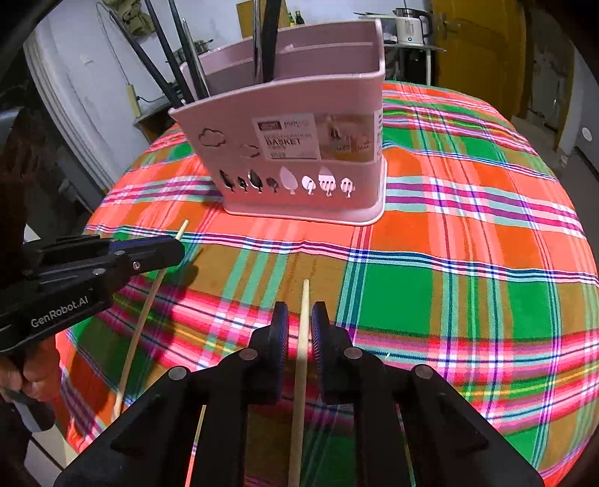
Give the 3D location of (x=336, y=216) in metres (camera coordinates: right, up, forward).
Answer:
(0.029, 0.027, 0.172)

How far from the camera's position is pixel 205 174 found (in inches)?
9.89

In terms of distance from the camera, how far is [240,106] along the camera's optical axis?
0.11 m

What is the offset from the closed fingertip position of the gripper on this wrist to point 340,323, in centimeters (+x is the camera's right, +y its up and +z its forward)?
(2.4, -0.6, 0.1)

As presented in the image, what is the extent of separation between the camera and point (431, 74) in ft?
2.94

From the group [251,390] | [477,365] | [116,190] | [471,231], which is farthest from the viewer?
[116,190]

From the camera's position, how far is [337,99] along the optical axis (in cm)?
9.5

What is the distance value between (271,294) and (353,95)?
0.419 feet

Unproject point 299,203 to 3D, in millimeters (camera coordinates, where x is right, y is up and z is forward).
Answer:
(1, 37, 176)

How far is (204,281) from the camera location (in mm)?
169

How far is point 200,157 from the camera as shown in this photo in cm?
16.0

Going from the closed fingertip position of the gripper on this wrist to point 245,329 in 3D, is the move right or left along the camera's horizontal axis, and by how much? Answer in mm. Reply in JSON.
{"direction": "left", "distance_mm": 35}

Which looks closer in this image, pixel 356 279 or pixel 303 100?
pixel 303 100

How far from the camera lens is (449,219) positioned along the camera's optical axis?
0.489 feet

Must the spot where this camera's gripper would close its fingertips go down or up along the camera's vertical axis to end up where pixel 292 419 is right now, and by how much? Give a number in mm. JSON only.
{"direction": "down", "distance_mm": 50}

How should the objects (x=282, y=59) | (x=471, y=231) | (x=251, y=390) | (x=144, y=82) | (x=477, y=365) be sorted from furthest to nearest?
(x=144, y=82) → (x=471, y=231) → (x=282, y=59) → (x=477, y=365) → (x=251, y=390)

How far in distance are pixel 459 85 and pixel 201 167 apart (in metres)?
1.63

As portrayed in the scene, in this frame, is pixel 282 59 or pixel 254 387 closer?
pixel 254 387

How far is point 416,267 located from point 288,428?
0.413 feet

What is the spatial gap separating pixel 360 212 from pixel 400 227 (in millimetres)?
32

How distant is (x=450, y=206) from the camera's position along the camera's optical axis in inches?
6.08

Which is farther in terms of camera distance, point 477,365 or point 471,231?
point 471,231

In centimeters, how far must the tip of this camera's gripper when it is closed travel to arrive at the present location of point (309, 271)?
3.5

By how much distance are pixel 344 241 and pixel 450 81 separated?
157.6cm

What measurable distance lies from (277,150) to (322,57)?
0.07m

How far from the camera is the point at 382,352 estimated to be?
115mm

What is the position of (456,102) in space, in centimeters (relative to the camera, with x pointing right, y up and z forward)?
(29.1, 27.4, 28.0)
